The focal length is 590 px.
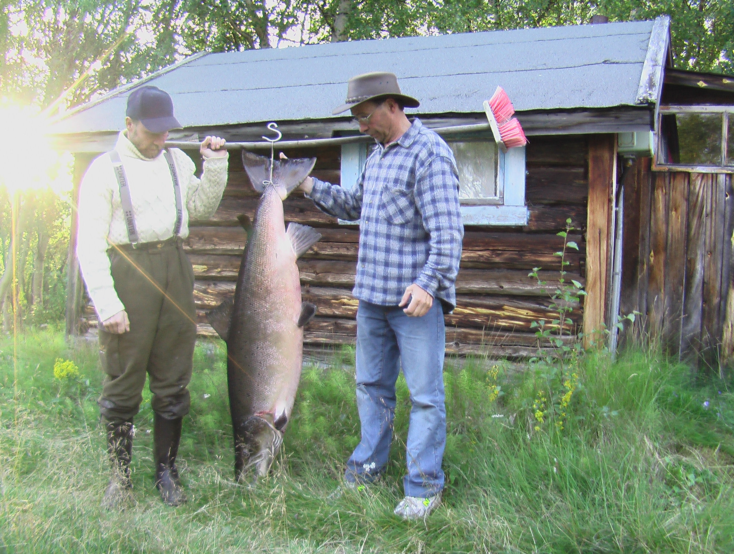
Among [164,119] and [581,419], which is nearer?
[164,119]

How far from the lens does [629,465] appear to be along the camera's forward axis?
9.61ft

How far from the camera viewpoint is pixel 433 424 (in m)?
2.93

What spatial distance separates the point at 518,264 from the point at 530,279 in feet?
0.58

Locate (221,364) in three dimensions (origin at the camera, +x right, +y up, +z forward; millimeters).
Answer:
(-1214, -734, 4953)

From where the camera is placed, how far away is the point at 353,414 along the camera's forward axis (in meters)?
4.12

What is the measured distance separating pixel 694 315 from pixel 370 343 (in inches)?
180

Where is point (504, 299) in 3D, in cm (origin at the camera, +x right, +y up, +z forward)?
(127, -21, 548)

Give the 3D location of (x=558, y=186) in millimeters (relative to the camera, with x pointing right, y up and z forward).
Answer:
(1703, 804, 5273)

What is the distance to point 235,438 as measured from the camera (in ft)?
11.0

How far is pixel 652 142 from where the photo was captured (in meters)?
5.46

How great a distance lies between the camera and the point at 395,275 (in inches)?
118

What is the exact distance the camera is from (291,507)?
9.97 ft

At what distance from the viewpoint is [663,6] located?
1339cm

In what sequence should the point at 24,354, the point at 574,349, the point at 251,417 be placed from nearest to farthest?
the point at 251,417 → the point at 574,349 → the point at 24,354

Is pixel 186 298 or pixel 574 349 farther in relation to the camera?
pixel 574 349

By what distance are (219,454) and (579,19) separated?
1667 centimetres

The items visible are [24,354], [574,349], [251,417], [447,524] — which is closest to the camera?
[447,524]

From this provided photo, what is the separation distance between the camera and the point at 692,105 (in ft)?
20.7

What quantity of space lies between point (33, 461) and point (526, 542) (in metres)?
2.93

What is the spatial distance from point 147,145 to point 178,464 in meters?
1.92

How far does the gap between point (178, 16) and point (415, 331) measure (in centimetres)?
1544
